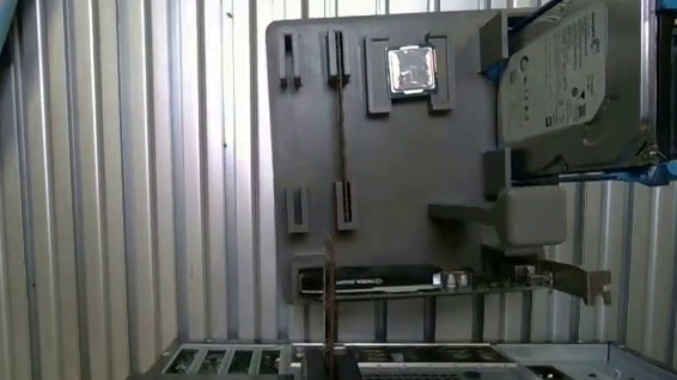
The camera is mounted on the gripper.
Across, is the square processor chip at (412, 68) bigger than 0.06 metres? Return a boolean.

False

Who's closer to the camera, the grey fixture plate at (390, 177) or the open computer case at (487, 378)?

The nearer one is the open computer case.

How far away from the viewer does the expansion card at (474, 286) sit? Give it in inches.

Estimated at 11.7 inches.

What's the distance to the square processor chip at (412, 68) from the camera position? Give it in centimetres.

34.4 centimetres from the camera.

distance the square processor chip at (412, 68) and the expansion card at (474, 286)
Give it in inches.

Straight line: 6.4 inches.

